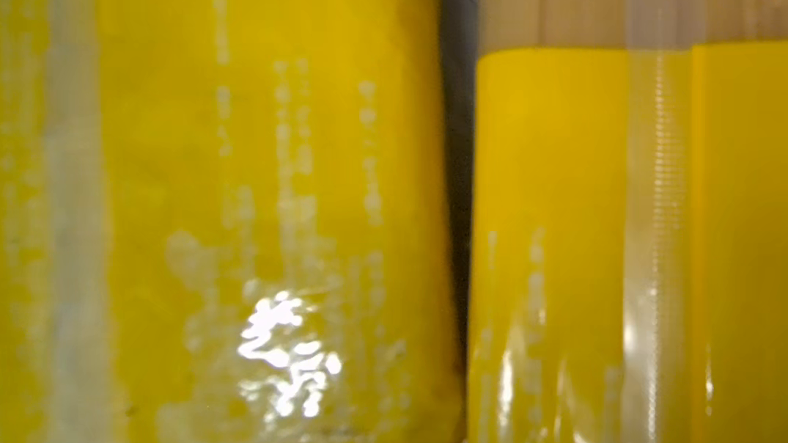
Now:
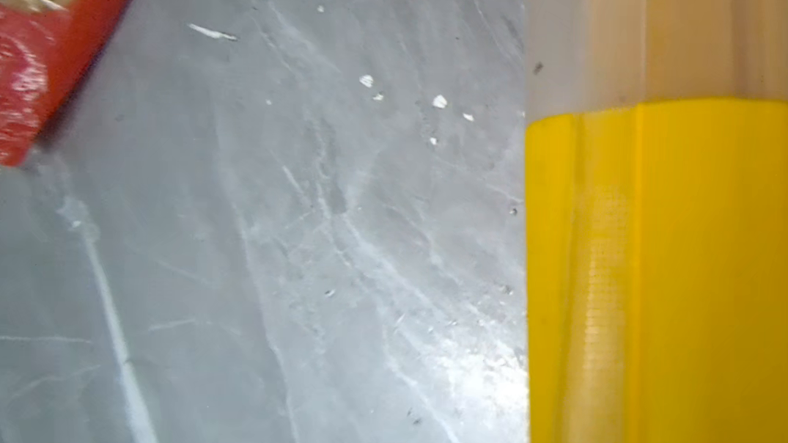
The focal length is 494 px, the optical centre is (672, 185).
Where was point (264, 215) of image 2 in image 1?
out of view
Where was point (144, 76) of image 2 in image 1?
out of view
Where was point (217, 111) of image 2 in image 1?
out of view
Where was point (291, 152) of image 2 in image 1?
out of view
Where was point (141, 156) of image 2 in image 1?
out of view
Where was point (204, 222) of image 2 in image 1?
out of view
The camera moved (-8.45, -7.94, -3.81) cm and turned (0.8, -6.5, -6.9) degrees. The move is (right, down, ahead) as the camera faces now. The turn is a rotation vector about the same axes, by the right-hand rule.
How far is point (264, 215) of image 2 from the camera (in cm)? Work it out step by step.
Same point in image 1: out of view, so can't triangulate
Depth: about 16.6 cm
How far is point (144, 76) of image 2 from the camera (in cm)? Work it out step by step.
Same point in image 1: out of view, so can't triangulate
Depth: about 17.5 cm
